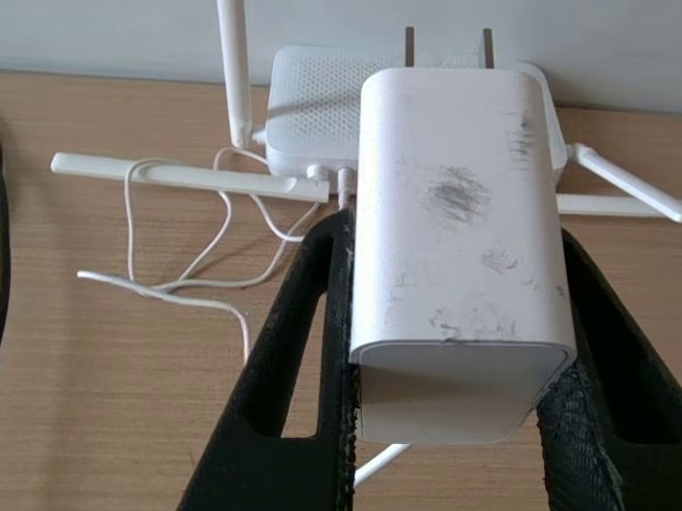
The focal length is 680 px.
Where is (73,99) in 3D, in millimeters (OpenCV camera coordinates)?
(-198, -116, 519)

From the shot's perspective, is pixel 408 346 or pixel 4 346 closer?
pixel 408 346

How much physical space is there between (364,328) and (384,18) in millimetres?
445

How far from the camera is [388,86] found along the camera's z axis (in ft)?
0.314

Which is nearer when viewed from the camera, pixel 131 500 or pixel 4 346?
pixel 131 500

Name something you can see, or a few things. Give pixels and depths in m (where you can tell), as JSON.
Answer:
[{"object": "white router", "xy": [313, 116], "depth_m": 0.467}, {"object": "white adapter", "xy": [458, 224], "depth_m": 0.082}, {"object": "thick black ethernet cable", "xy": [1, 189]}]

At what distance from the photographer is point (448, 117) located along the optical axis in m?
0.091

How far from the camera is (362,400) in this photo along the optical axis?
9.5 cm

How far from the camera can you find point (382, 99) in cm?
9.5

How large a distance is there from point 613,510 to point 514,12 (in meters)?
0.468

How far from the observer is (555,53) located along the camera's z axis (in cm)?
50.3

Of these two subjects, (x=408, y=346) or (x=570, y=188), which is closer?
(x=408, y=346)

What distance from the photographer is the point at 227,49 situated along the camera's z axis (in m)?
0.420

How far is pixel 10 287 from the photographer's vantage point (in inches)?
16.42

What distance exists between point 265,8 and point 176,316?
0.748 ft

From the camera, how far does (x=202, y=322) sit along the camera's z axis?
40.2 centimetres

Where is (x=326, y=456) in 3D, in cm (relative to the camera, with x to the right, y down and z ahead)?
(-0.1, 2.2, 7.4)

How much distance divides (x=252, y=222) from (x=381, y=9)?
177 millimetres
